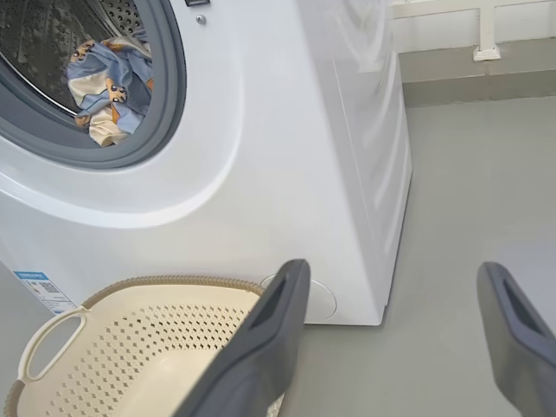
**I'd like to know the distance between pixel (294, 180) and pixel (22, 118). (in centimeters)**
Roughly 34.1 cm in a straight line.

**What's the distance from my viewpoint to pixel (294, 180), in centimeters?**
I'd estimate 43.7 cm.

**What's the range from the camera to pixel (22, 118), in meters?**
0.560 m, roughly.

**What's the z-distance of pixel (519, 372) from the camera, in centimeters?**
Estimated at 6.7 cm.

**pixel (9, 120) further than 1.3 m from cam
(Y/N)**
N.

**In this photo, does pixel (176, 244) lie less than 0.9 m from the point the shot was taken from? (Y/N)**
Y.

